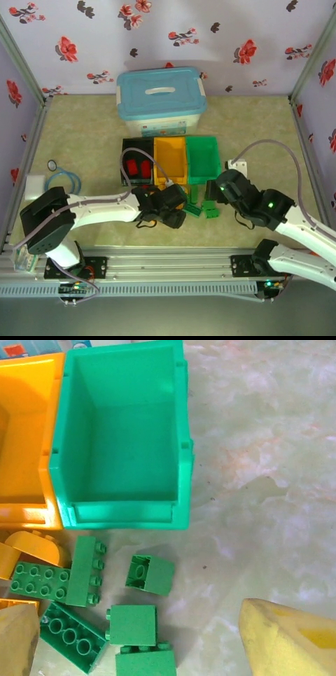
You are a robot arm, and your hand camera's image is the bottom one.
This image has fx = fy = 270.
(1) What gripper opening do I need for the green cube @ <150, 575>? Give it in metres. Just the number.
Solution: 0.043
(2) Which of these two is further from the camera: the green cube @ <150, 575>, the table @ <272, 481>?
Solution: table
